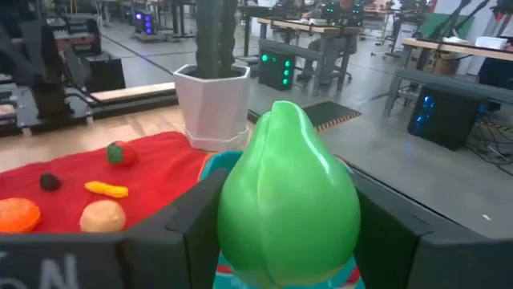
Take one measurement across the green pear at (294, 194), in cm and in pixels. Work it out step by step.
True size ≈ 4.2 cm
Endpoints: (220, 194), (357, 194)
Size in the image = 357 − 220 = 137 px
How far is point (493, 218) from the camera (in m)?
1.671
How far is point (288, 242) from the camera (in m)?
0.068
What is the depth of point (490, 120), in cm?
309.4
